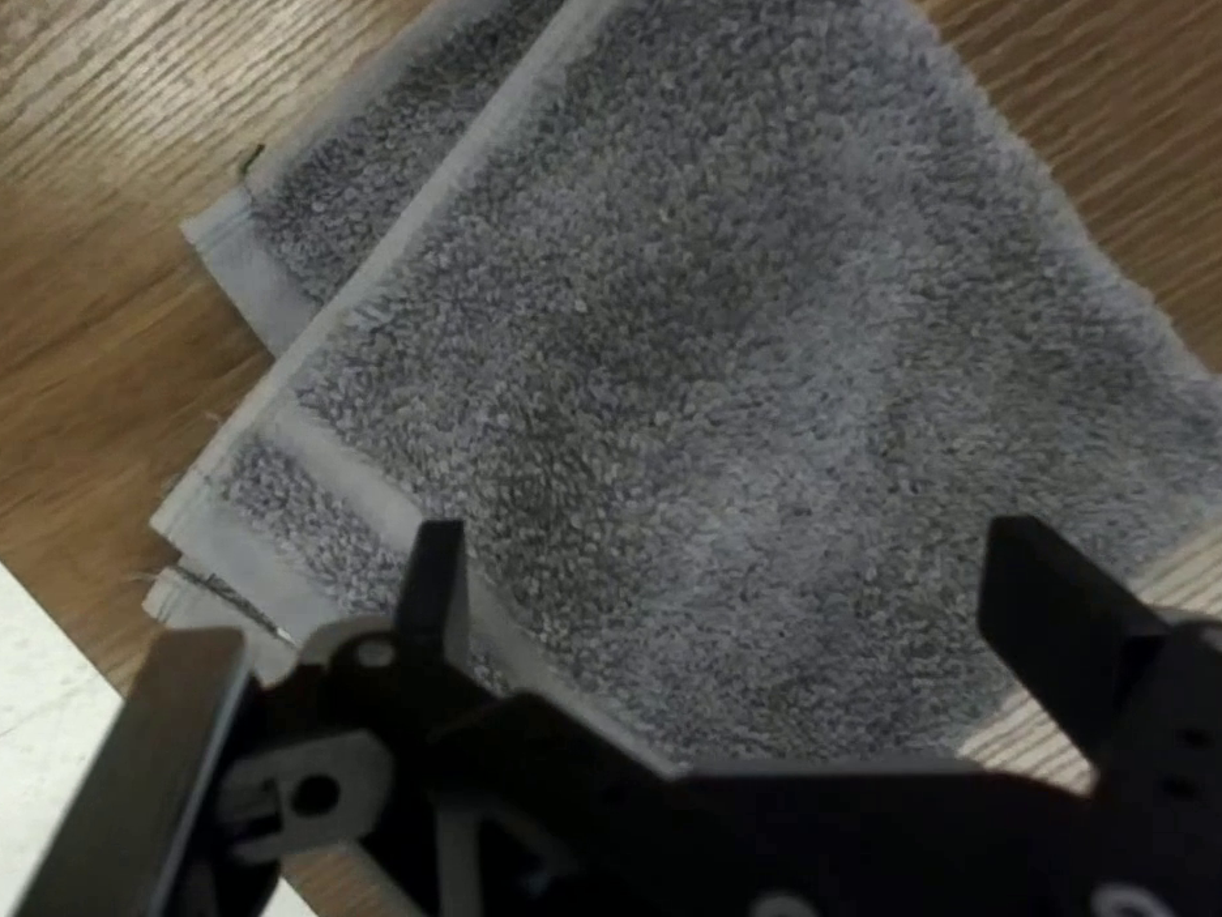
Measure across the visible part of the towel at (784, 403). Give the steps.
Real size ≈ 14.7 cm
Edges: (558, 682), (1007, 129)
Apparent size = √((1007 − 558)² + (682 − 129)²) = 712 px
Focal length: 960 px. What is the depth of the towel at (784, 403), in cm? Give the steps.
Depth = focal length × real size ÷ apparent size = 960 × 14.7 ÷ 712 = 19.8 cm
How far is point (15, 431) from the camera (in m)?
0.21
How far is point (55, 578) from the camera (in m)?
0.22
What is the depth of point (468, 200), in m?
0.19
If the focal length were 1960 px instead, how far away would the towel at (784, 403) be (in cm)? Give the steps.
Depth = focal length × real size ÷ apparent size = 1960 × 14.7 ÷ 712 = 40.5 cm
